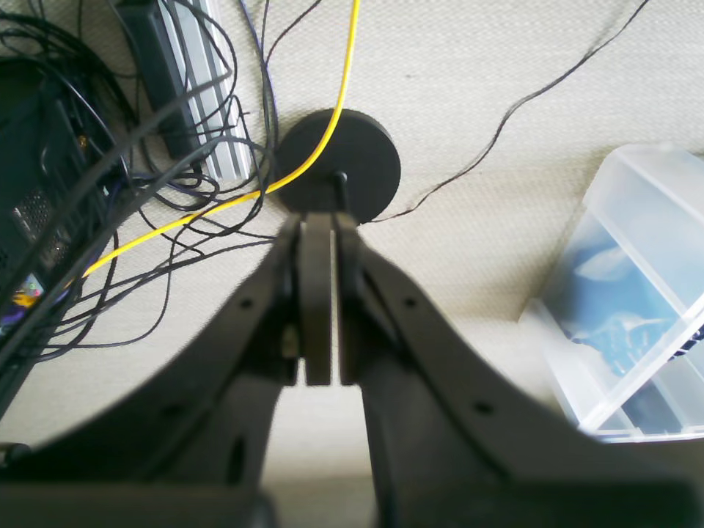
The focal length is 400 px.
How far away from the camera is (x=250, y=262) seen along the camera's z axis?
73.5 centimetres

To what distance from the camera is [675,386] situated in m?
0.791

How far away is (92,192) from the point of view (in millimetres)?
512

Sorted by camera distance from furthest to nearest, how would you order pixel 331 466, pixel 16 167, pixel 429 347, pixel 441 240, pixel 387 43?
1. pixel 331 466
2. pixel 441 240
3. pixel 387 43
4. pixel 16 167
5. pixel 429 347

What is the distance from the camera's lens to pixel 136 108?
0.539 metres

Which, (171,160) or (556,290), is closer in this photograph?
(171,160)

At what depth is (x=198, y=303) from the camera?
2.587 feet

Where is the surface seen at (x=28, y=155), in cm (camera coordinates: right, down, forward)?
(-33.1, -11.1, 39.0)

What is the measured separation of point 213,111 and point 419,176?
0.331 meters

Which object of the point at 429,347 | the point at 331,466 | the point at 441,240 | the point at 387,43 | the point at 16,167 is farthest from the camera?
the point at 331,466

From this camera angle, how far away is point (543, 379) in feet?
3.704

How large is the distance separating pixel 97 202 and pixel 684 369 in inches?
41.30

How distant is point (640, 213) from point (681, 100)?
0.616 ft

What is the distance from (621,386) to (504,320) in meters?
0.321

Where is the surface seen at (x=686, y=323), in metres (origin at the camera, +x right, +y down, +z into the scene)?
(0.434, 0.078, 0.543)

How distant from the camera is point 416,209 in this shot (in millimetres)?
709

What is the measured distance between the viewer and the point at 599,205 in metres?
0.691

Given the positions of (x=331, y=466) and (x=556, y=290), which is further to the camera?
(x=331, y=466)

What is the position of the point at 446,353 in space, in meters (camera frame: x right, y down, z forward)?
(0.016, 0.015, 0.070)

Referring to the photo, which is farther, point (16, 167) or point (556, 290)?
point (556, 290)

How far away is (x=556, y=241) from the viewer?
0.796 meters

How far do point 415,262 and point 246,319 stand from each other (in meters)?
0.727

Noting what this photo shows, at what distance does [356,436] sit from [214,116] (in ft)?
3.303
